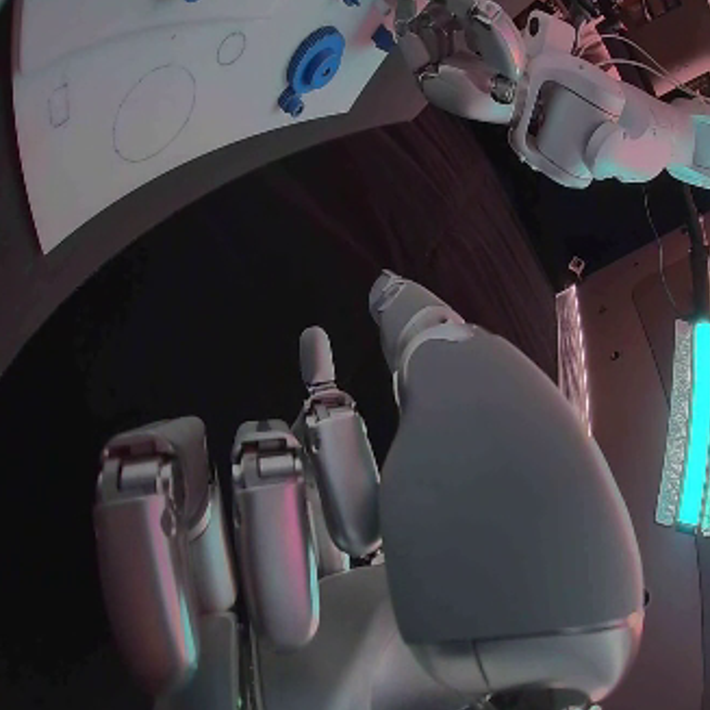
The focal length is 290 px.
is the spot at x=320, y=92 more distant from the lens than the spot at x=172, y=148
Answer: Yes
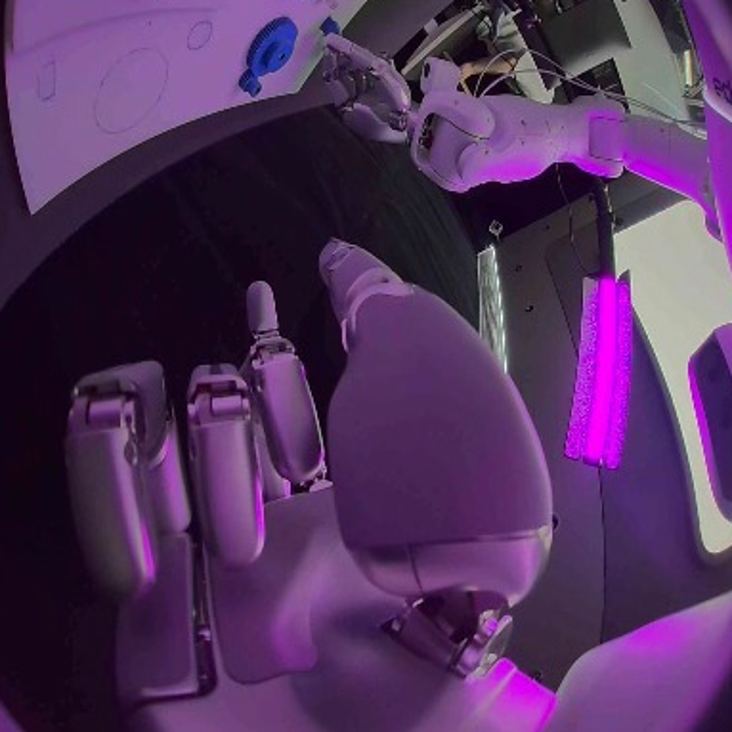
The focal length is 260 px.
is the spot at x=272, y=83 more distant from the lens than the spot at x=171, y=127
Answer: Yes
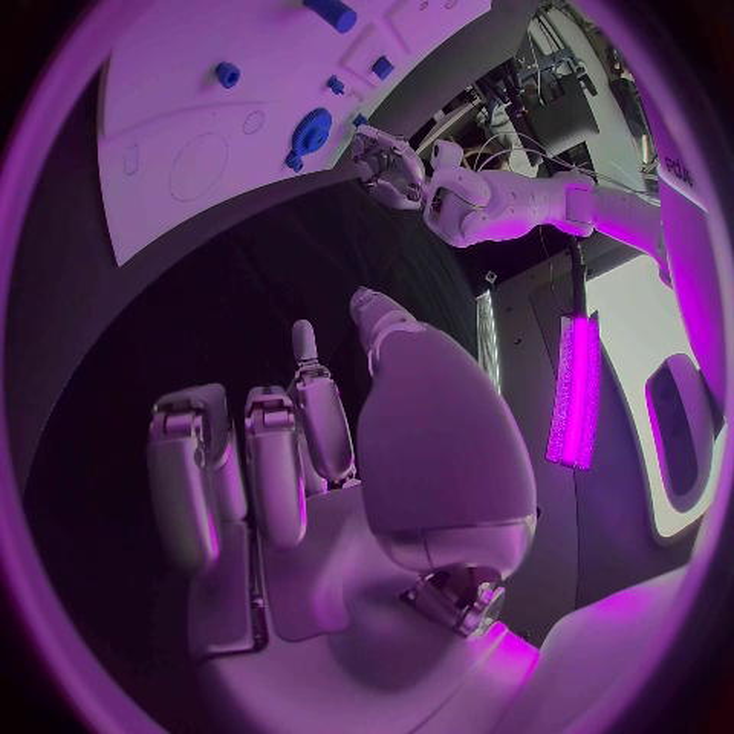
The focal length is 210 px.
is the spot at x=532, y=263 more distant from the lens than the spot at x=320, y=178
Answer: Yes
